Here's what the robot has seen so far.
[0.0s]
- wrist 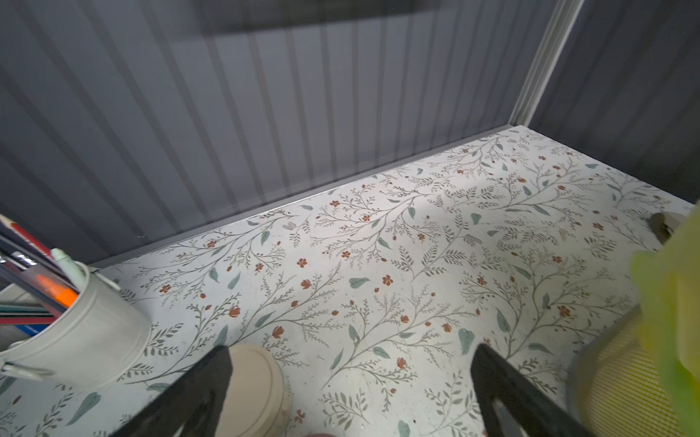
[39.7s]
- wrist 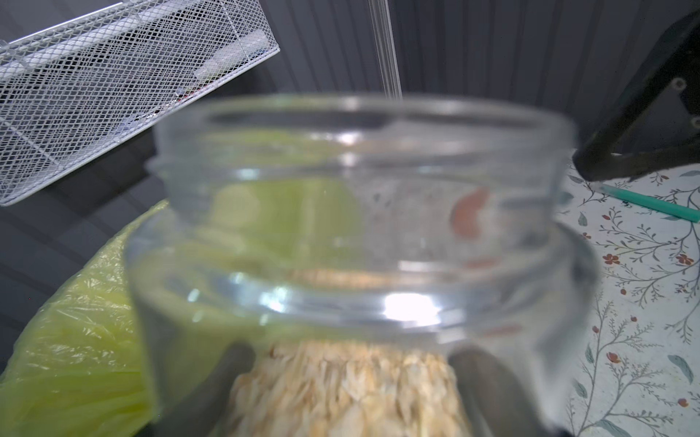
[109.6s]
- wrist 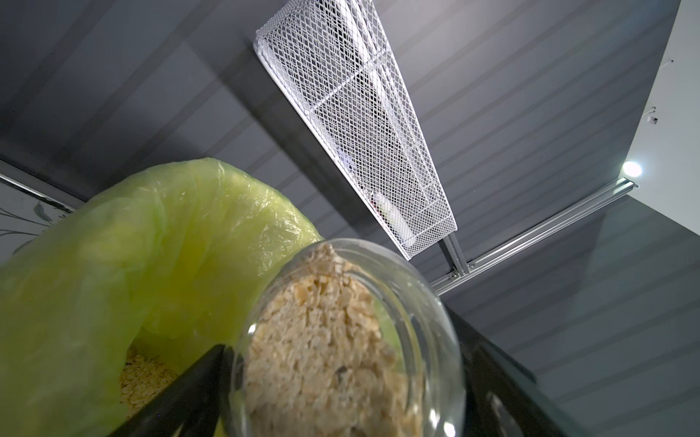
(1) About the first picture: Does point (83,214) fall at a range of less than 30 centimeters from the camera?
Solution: No
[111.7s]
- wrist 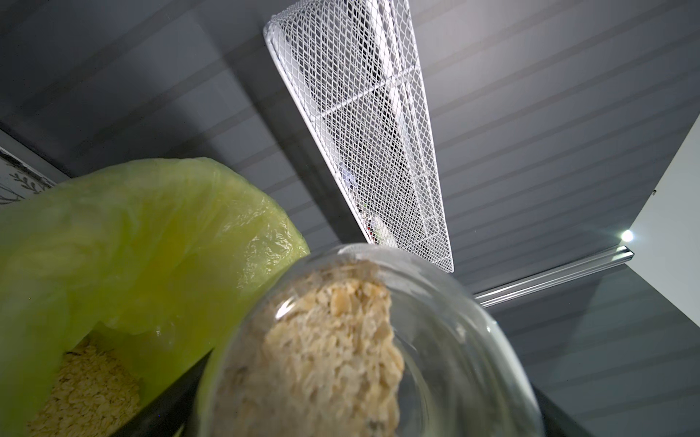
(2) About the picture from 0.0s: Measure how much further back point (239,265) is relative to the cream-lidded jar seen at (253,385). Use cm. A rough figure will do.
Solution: 18 centimeters
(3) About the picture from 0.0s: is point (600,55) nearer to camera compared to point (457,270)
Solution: No
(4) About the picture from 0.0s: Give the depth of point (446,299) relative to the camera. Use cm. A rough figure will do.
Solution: 36 centimeters
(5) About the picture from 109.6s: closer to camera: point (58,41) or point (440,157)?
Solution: Point (58,41)
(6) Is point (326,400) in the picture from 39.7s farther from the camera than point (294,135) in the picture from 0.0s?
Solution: No
